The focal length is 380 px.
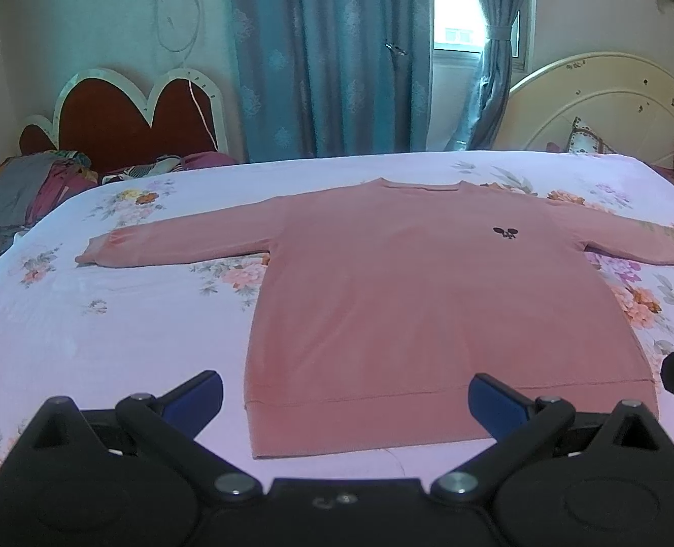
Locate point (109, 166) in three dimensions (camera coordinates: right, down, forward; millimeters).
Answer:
(-1198, -573, 1676)

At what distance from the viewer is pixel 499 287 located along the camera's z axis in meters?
0.476

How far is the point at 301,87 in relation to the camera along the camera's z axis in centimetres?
149.0

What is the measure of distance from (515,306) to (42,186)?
73.75 inches

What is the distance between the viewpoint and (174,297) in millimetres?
495

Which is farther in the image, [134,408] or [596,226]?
[596,226]

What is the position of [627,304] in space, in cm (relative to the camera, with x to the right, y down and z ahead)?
(41.8, 4.1, 42.7)

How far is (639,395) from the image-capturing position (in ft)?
1.000

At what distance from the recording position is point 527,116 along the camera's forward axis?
1517 mm

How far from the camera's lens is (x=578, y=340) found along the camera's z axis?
0.386m

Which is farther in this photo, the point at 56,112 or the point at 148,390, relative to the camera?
the point at 56,112

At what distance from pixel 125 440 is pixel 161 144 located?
1875 millimetres

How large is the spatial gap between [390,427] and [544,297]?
0.929 ft

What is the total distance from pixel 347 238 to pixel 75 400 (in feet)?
1.490

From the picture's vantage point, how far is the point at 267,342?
0.415 m

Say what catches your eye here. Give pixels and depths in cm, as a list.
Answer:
- pink long-sleeved knit sweater [407,307]: 45.6 cm
- floral pink bedsheet [103,327]: 44.8 cm

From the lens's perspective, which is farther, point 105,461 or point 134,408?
point 134,408

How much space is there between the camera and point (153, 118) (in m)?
1.564
